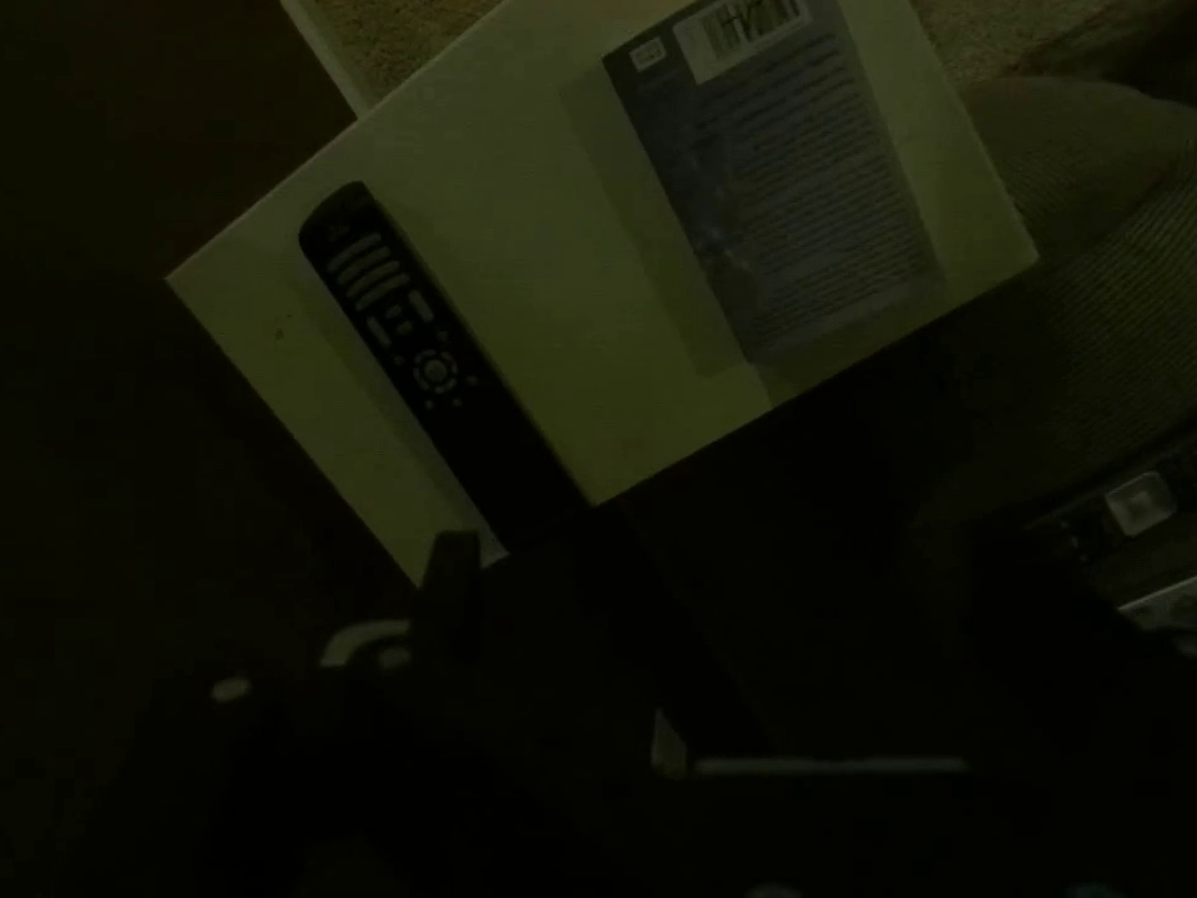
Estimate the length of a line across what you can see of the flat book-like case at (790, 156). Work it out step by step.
Real size ≈ 10.2 cm
Opposite edges: (673, 208), (881, 116)
Apparent size = sqrt((881 - 673)^2 + (208 - 116)^2) = 227 px
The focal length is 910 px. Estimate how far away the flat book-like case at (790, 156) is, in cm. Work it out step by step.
Depth = focal length * real size / apparent size = 910 * 10.2 / 227 = 40.9 cm
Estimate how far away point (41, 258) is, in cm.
56.9
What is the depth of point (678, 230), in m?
0.483
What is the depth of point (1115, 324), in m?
0.554
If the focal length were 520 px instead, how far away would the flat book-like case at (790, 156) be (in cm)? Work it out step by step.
Depth = focal length * real size / apparent size = 520 * 10.2 / 227 = 23.4 cm
